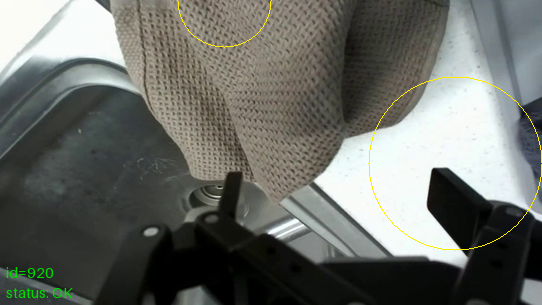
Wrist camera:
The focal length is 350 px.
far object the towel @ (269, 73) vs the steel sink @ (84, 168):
The steel sink.
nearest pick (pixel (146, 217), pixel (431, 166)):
Pixel (431, 166).
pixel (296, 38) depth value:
17.7cm.
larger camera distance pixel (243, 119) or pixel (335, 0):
Pixel (243, 119).
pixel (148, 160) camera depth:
49.4cm.
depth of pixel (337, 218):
38.1cm.
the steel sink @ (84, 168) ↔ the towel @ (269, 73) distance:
41.1cm.
